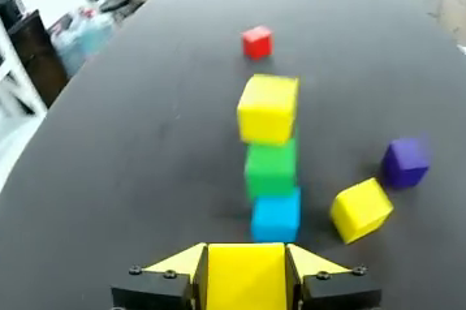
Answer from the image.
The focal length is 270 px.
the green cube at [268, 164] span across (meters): 0.03
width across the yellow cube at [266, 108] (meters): 0.03
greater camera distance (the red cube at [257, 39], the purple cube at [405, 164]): red cube
